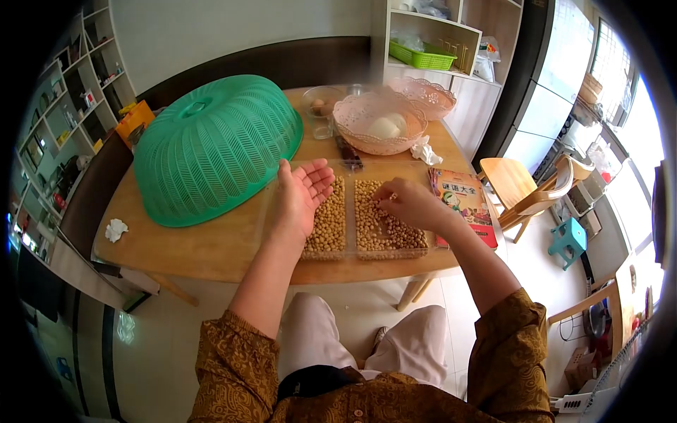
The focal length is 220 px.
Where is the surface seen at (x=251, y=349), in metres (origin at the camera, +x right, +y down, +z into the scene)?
(-0.115, 0.179, 0.228)

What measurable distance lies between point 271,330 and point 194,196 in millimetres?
322

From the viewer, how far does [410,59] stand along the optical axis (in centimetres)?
83.2

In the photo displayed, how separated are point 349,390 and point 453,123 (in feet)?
4.598

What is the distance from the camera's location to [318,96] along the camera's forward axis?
635 millimetres

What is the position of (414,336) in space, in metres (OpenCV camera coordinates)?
(0.211, 0.340, 0.507)

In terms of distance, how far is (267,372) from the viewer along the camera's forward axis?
234mm

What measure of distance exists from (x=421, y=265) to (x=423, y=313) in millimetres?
314

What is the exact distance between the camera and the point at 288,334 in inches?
20.20

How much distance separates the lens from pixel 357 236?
39.0 centimetres

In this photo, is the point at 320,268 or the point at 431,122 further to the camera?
the point at 431,122

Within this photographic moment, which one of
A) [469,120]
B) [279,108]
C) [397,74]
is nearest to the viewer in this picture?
[279,108]

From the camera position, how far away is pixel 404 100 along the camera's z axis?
55.8 centimetres

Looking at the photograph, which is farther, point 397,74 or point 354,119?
point 397,74

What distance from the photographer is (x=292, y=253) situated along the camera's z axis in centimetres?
29.5

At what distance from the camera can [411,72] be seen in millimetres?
906

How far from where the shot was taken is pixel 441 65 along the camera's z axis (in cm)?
82.7

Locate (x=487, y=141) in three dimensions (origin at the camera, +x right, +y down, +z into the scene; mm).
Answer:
(1052, -514, 1204)

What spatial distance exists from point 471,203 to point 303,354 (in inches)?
21.61

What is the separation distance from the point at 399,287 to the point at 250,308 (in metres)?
0.887

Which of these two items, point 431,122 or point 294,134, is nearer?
point 294,134

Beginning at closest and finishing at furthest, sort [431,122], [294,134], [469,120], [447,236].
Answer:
[447,236], [294,134], [431,122], [469,120]

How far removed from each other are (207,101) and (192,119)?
0.371 feet
